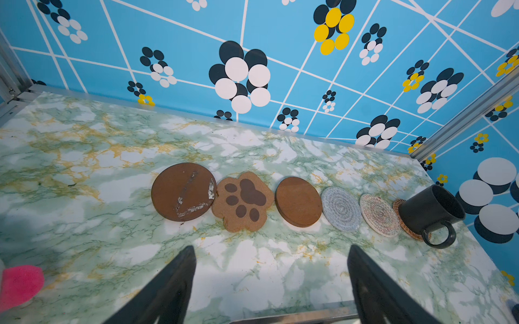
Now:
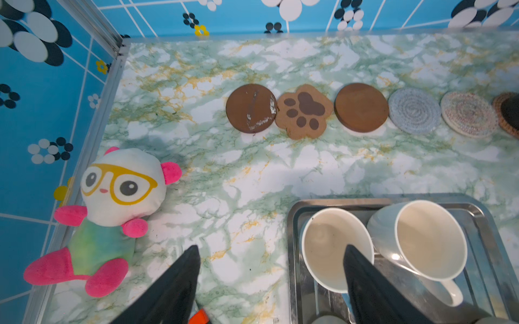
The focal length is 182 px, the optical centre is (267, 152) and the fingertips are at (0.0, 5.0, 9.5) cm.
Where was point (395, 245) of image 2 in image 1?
out of view
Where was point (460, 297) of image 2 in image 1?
out of view
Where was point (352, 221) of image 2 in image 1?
out of view
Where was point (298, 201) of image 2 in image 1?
[229, 323]
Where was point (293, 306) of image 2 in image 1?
out of view
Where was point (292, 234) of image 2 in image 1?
out of view
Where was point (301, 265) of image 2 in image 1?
out of view
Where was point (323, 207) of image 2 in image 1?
out of view
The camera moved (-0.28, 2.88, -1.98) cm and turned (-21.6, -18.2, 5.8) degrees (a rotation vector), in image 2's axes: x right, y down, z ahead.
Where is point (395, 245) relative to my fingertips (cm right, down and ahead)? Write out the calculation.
In image 1: out of view, so can't triangulate
Estimated depth ≈ 21.8 cm
Right of the camera ≈ 15.3 cm
Down from the camera ≈ 10.5 cm
Offset = (right, down, depth) - fingertips = (15.3, 10.5, 21.8) - (0.0, 5.0, 9.5) = (15.3, 5.5, 12.3) cm
If I closed now, would that point be between the fingertips? no
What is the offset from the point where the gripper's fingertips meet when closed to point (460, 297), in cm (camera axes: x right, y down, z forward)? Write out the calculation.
In image 1: out of view, so can't triangulate
Estimated depth ≈ 20.8 cm
Right of the camera ≈ 21.9 cm
Down from the camera ≈ 15.7 cm
Offset = (right, down, depth) - fingertips = (21.9, 15.7, 20.8) - (0.0, 5.0, 9.5) = (21.9, 10.7, 11.3) cm
If I closed now, would that point be between the fingertips? no
